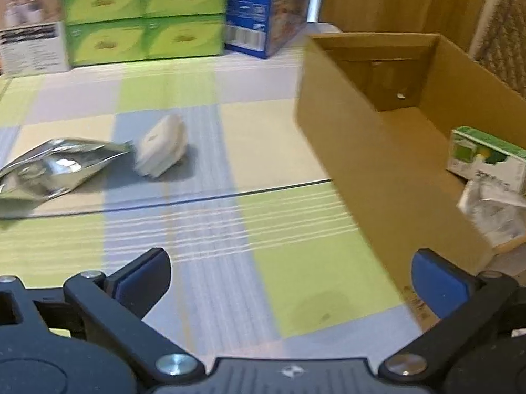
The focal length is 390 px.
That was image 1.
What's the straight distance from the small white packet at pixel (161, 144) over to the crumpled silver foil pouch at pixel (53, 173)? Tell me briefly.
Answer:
~127 millimeters
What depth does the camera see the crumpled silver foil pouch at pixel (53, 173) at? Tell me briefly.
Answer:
366 millimeters or so.
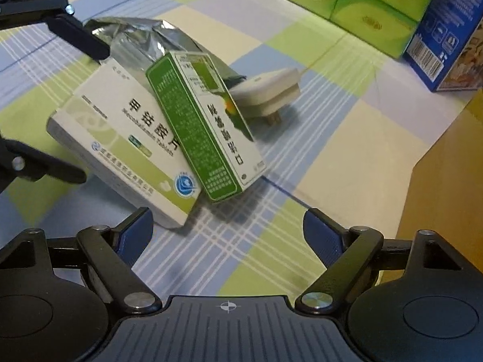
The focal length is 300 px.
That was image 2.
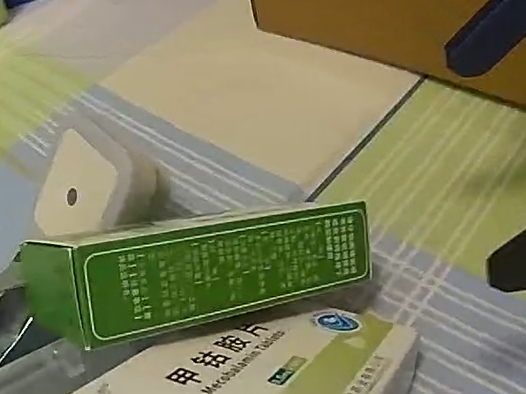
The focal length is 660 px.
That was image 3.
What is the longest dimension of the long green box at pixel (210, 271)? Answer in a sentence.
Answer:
It comes to about 124 millimeters.
